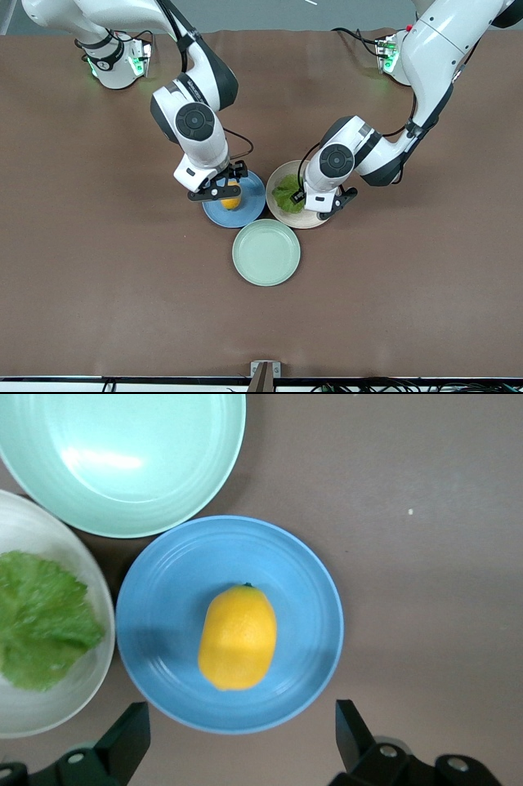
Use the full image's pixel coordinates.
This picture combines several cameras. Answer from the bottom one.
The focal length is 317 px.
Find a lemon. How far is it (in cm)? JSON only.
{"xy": [238, 637], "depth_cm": 23.7}
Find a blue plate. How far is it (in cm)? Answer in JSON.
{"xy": [302, 598], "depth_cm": 27.5}
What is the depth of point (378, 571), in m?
0.284
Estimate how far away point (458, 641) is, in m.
0.298
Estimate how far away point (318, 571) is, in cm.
26.0
